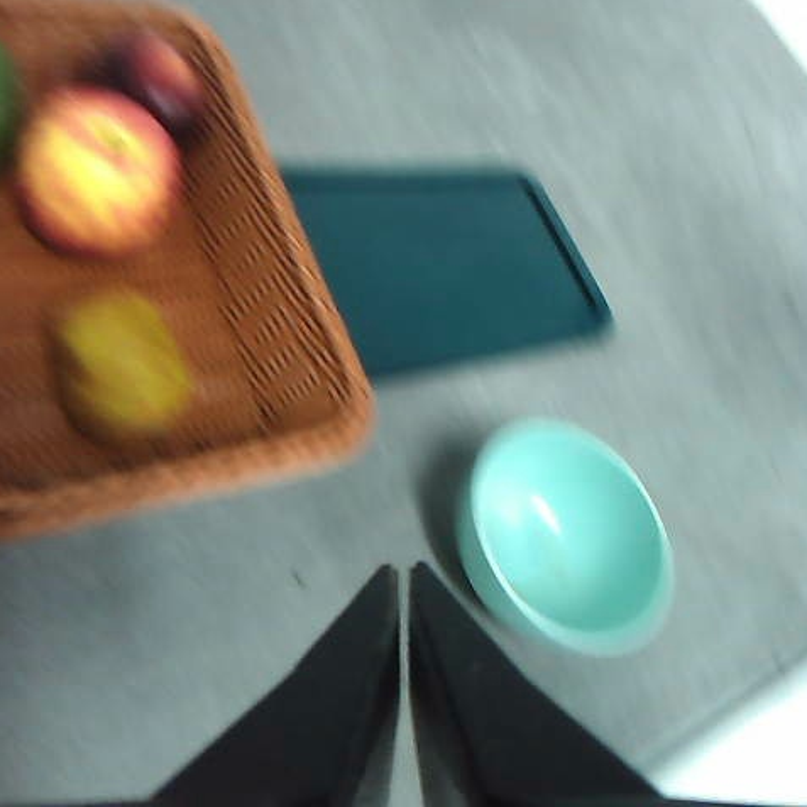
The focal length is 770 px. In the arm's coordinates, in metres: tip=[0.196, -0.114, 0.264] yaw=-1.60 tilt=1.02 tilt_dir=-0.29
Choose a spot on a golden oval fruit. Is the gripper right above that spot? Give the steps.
Golden oval fruit: at (124, 362)
Spot straight below the gripper: (169, 799)
Error right in the image ≈ -0.057 m
Error up in the image ≈ 0.155 m
Image right, in the arm's axes = (cos(yaw), sin(yaw)) = (cos(-1.60), sin(-1.60)) = (-0.029, -1.000)
Image up, in the arm's axes = (-sin(yaw), cos(yaw)) = (1.000, -0.029)
Move = error right × image right + error up × image up = -0.057 × (-0.029, -1.000) + 0.155 × (1.000, -0.029) = (0.157, 0.053) m
New position = tip + move = (0.196, -0.114) + (0.157, 0.053) = (0.353, -0.061) m
Length of the move = √(0.157² + 0.053²) = 0.166 m
Lined up (within 0.02 m)? 0.166 ≥ 0.02, so no
